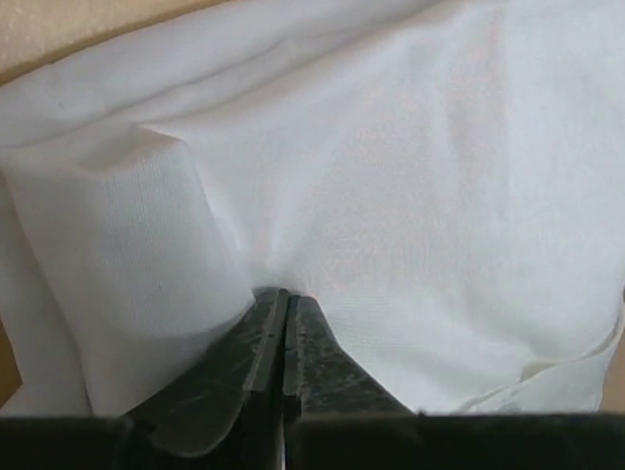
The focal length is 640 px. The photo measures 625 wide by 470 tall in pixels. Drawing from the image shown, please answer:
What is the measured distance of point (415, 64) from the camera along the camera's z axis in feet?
0.477

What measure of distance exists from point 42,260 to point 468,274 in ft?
0.370

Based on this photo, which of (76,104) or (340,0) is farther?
(340,0)

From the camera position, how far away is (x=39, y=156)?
10.3 cm

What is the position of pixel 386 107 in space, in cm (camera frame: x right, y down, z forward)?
(1.7, -2.9, 14.7)

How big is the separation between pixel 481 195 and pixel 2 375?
0.121 m

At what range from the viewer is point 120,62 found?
0.115 meters

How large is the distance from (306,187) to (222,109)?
0.027 metres

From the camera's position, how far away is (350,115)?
142 millimetres

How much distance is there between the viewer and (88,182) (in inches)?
3.94

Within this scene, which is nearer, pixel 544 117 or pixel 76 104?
pixel 76 104

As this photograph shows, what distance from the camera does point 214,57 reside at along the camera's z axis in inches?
5.03

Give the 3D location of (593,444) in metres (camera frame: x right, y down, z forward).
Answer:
(0.015, 0.011, 0.032)

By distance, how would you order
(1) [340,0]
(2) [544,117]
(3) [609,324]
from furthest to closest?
(3) [609,324] > (2) [544,117] > (1) [340,0]

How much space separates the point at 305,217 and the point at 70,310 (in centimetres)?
5.6

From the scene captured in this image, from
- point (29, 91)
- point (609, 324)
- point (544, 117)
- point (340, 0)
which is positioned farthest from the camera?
point (609, 324)

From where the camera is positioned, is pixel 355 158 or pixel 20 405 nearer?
pixel 20 405

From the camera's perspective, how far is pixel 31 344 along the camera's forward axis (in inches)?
4.48

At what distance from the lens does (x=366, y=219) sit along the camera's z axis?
0.154 m

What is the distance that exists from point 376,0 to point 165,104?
62mm

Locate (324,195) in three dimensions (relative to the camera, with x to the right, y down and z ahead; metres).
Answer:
(0.003, -0.009, 0.145)

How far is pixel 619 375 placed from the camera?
0.404 meters
